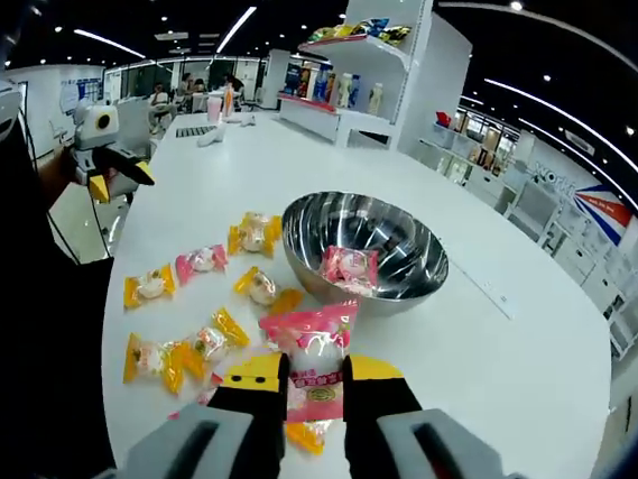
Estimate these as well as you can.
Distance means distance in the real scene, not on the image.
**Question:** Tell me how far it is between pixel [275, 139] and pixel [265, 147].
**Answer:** 13.8 cm

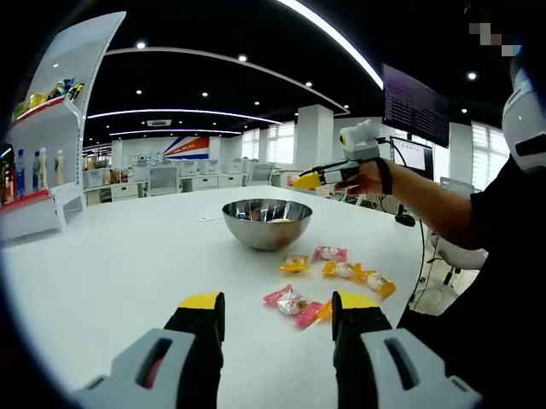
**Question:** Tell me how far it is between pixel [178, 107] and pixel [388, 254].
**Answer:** 545.6 cm

